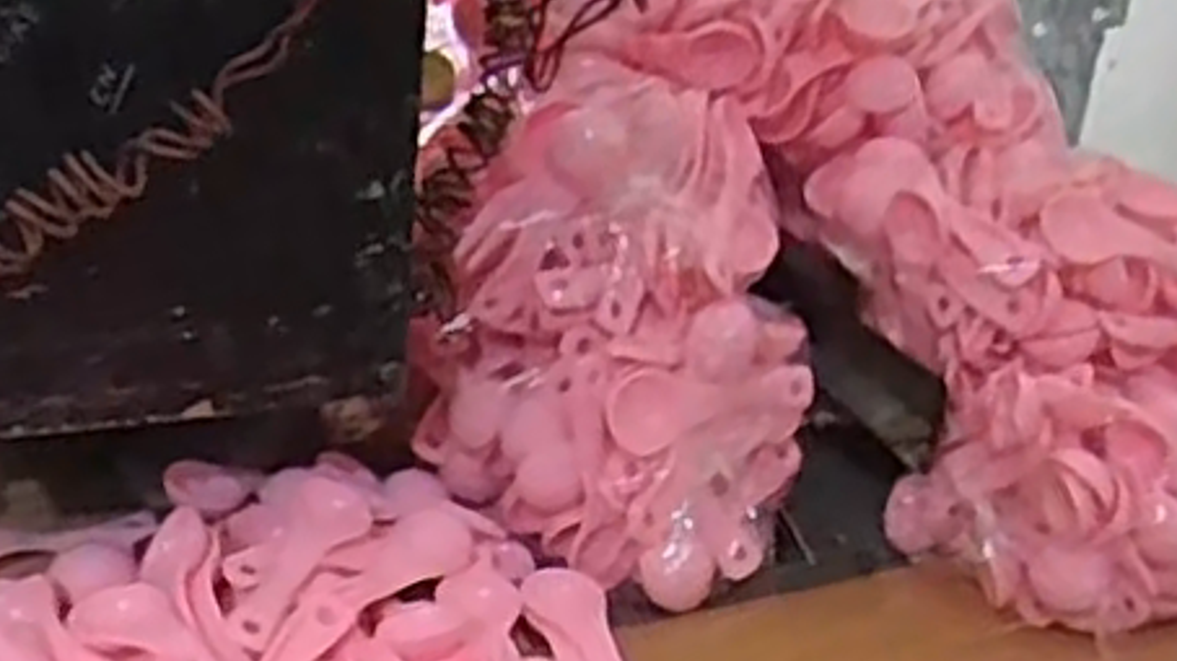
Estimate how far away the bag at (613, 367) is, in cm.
67.2
